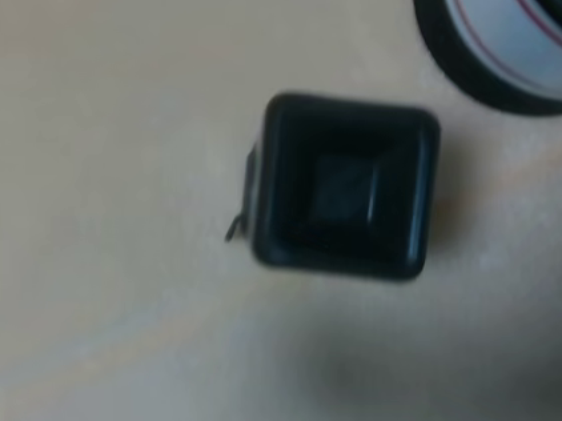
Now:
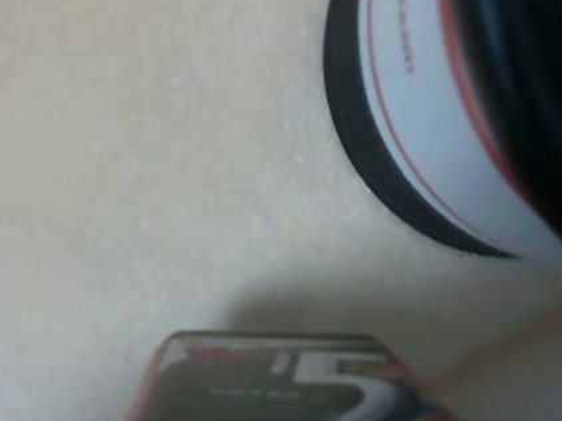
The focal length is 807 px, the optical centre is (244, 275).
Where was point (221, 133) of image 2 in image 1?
[340, 17]
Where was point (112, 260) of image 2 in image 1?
[259, 94]
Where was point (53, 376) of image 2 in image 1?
[213, 168]
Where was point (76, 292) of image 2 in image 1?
[234, 113]
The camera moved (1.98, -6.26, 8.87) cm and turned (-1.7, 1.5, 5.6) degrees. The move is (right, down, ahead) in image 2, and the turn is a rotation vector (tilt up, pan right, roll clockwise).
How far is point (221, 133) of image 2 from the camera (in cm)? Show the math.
Match in image 1: (340, 17)
Lens distortion: small
With the camera's turn undone = (340, 17) rotated by (1.7, -1.5, -5.6) degrees = (293, -16)
Shift in y = -16 - 133 = -149 px
Pixels from centre = -16 - 275 = -291 px
Depth = (focal length * move down - pixels from centre * move ahead) / shift = (807 * (-6.26) - (-291) * 8.87) / (-149) = (-5051.82 - (-2581.17)) / (-149) = -2470.65 / (-149) = 16.6 cm
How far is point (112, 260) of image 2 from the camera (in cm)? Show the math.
Match in image 1: (259, 94)
Lens distortion: small
With the camera's turn undone = (259, 94) rotated by (1.7, -1.5, -5.6) degrees = (219, 69)
Shift in y = 69 - 260 = -191 px
Pixels from centre = 69 - 275 = -206 px
Depth = (focal length * move down - pixels from centre * move ahead) / shift = (807 * (-6.26) - (-206) * 8.87) / (-191) = (-5051.82 - (-1827.22)) / (-191) = -3224.6 / (-191) = 16.9 cm
